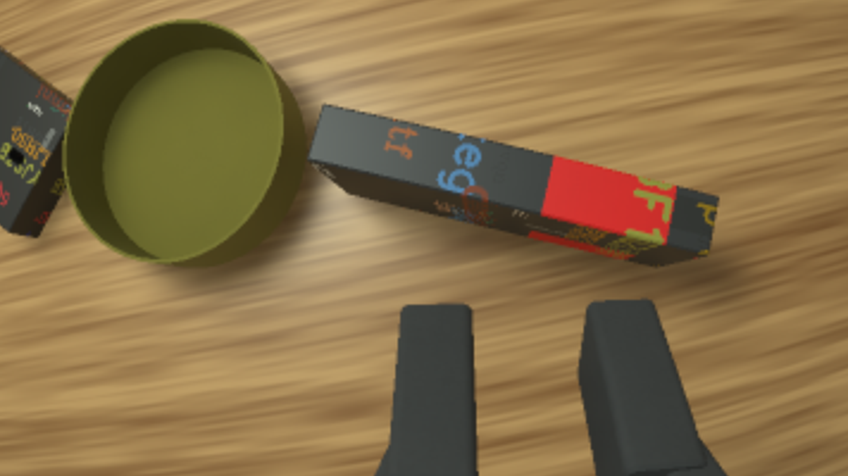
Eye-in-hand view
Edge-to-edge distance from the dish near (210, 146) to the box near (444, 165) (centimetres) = 2
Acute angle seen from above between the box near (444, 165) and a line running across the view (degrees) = 14
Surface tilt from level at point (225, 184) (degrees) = 0
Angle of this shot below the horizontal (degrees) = 83
